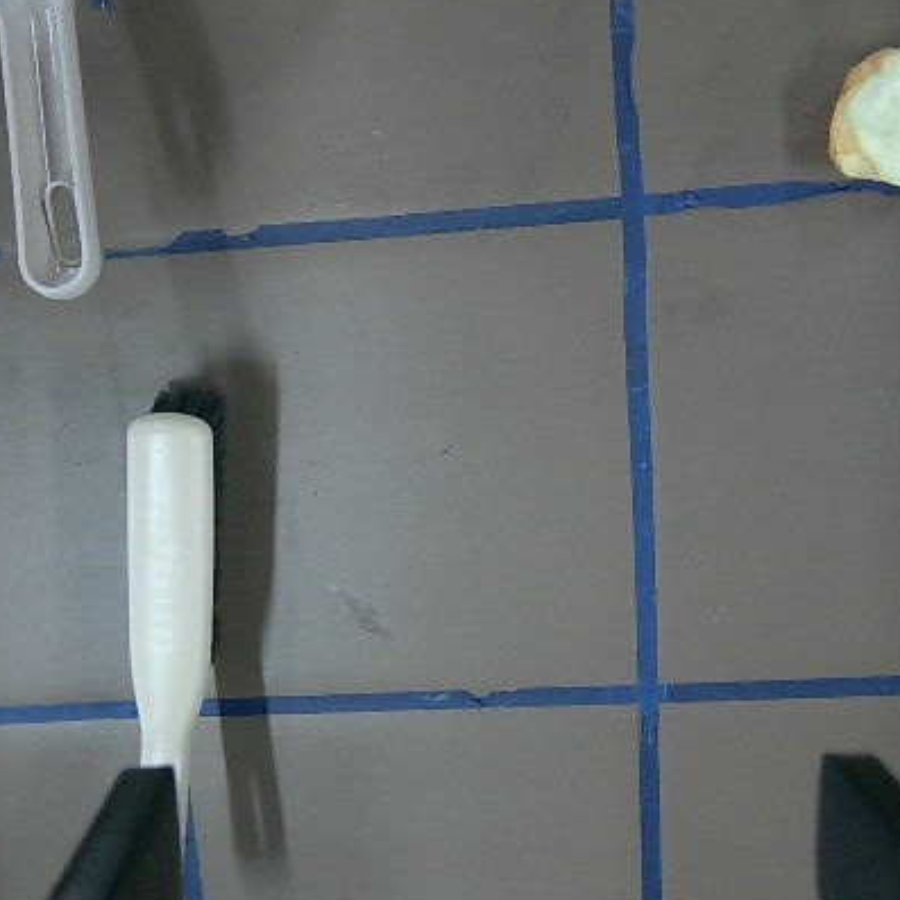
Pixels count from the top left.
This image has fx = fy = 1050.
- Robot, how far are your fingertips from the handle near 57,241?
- 0.343 m
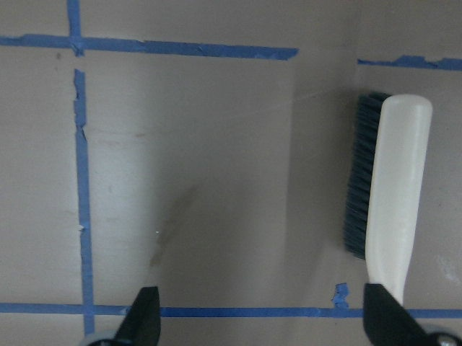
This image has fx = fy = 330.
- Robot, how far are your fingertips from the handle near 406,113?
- 0.183 m
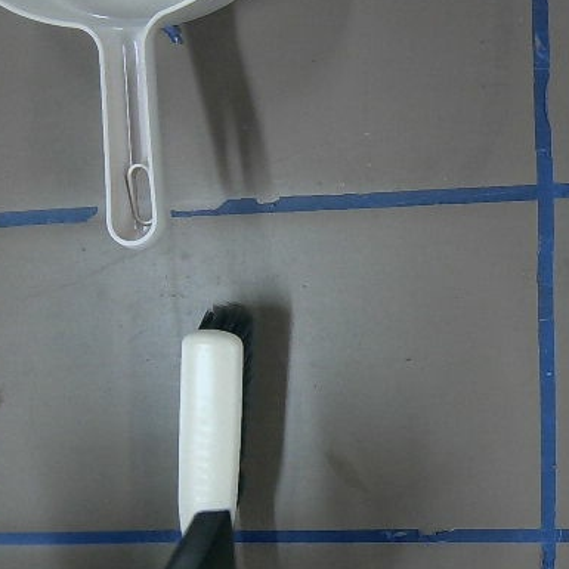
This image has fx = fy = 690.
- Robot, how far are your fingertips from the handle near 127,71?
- 0.331 m
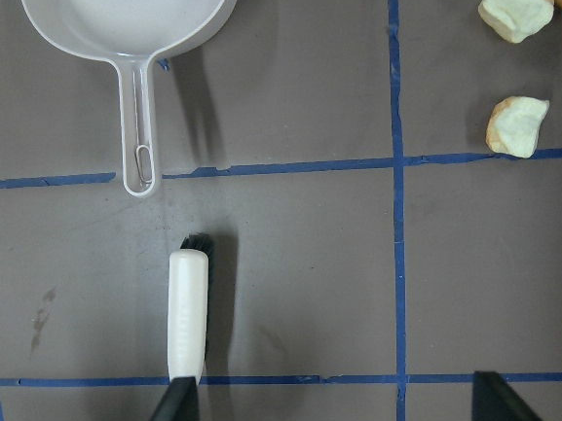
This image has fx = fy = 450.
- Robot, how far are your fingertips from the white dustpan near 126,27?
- 0.440 m
